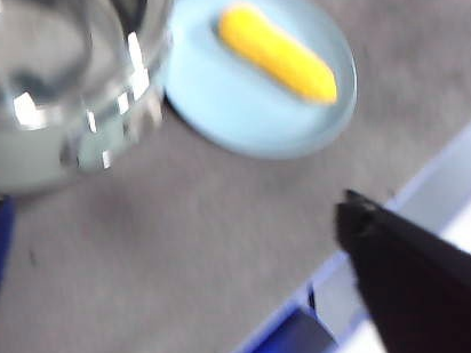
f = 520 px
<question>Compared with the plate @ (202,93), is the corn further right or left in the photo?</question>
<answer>Right.</answer>
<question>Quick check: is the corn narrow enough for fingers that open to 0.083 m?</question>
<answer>Yes.</answer>
